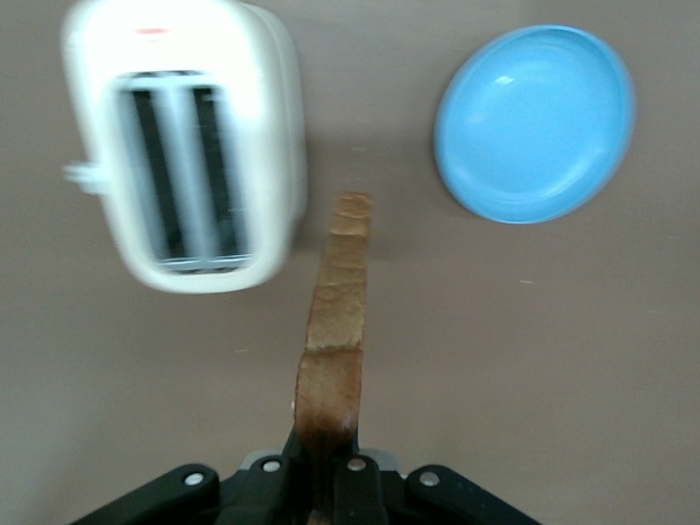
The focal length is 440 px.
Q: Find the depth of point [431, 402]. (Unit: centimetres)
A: 62.8 centimetres
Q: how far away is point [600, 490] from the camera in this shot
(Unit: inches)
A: 28.4 inches
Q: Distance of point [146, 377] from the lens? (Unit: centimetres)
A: 59.6 centimetres
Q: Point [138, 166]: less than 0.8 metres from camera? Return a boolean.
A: true
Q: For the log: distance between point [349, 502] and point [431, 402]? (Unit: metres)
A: 0.565 metres
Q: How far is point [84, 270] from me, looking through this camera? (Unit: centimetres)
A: 52.5 centimetres
